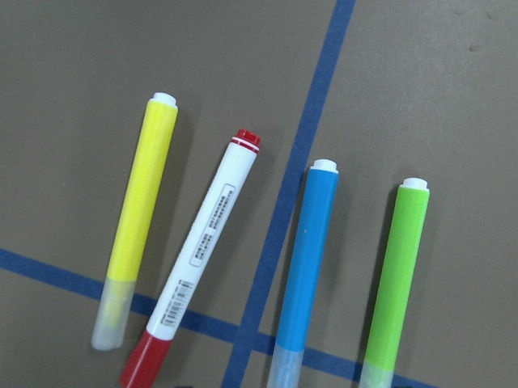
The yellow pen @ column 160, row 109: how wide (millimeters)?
15 mm.
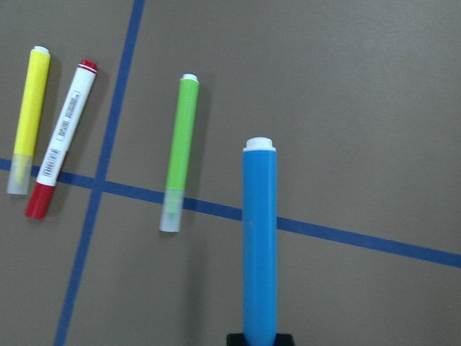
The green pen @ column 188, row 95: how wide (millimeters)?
15 mm.
